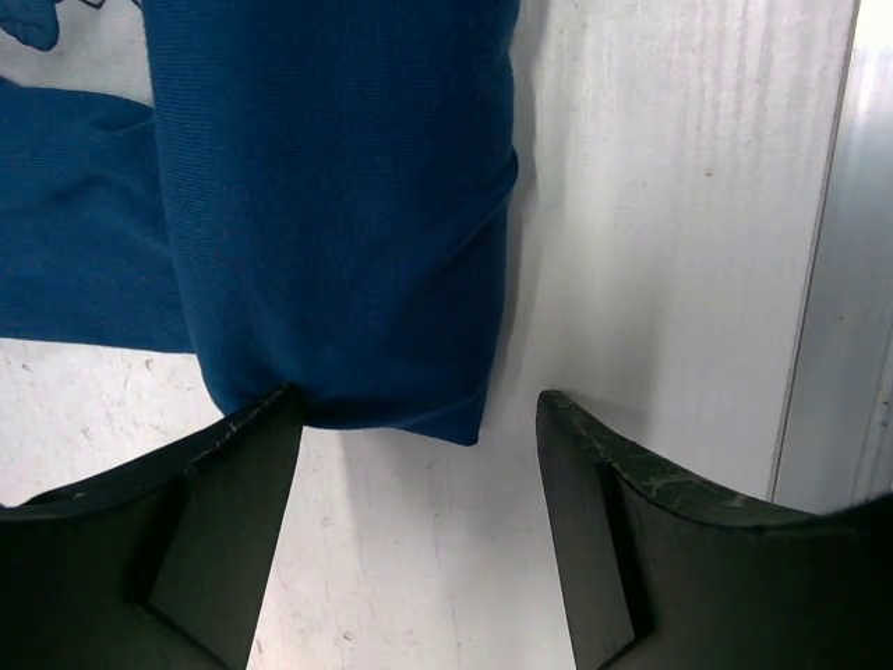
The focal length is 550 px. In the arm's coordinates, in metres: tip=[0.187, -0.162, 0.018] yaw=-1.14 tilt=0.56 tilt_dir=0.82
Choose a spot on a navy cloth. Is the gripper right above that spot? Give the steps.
Navy cloth: at (293, 224)
Going straight down, the gripper lands at: (416, 401)
Error right in the image ≈ -0.020 m
Error up in the image ≈ 0.051 m
Image right, in the arm's axes = (cos(yaw), sin(yaw)) = (cos(-1.14), sin(-1.14)) = (0.418, -0.909)
Image up, in the arm's axes = (-sin(yaw), cos(yaw)) = (0.909, 0.418)
Move = error right · image right + error up · image up = -0.020 · (0.418, -0.909) + 0.051 · (0.909, 0.418) = (0.038, 0.039) m
Target = tip + move = (0.187, -0.162) + (0.038, 0.039) = (0.225, -0.123) m
Distance to move = √(0.038² + 0.039²) = 0.054 m
Lined up (within 0.02 m)? 0.054 ≥ 0.02, so no
